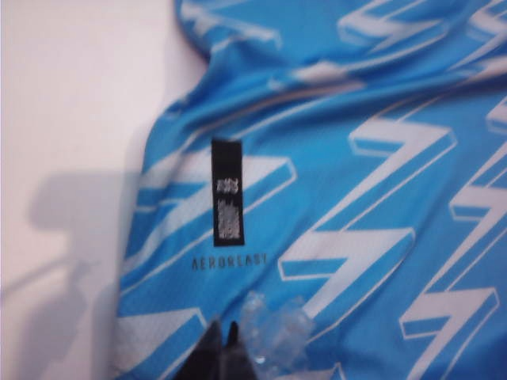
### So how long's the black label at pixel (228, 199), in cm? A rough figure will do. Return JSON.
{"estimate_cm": 5}

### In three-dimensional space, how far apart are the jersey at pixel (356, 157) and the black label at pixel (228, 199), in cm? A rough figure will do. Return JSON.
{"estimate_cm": 9}

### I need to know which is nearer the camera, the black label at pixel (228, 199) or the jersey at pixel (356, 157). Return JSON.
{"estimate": "black label"}

